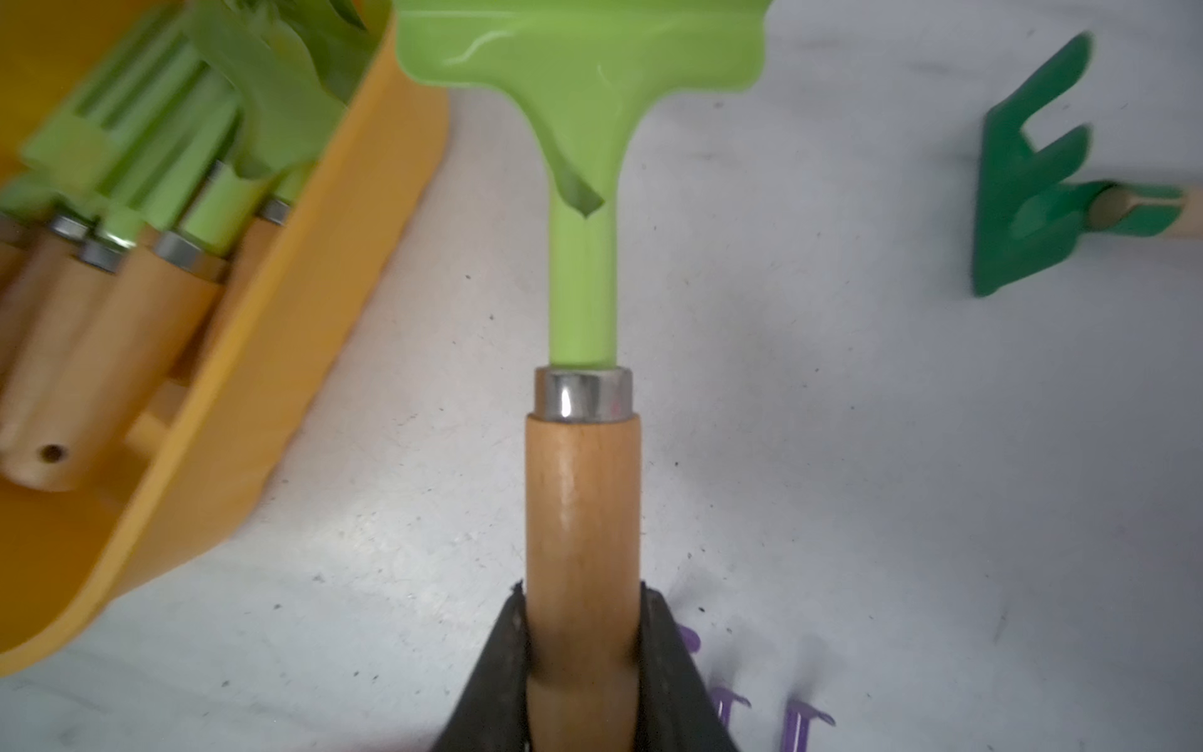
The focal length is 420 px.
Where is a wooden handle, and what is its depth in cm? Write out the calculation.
Location: (583, 460)
Edge pixels: (526, 584), (639, 584)
Size in the image = 639 - 526 = 113 px
Physical size ≈ 2.0 cm
Depth = focal length × physical size / size in the image = 420 × 2.0 / 113 = 7.4 cm
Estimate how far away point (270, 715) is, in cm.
16.7
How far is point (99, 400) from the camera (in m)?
0.15
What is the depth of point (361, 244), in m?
0.14
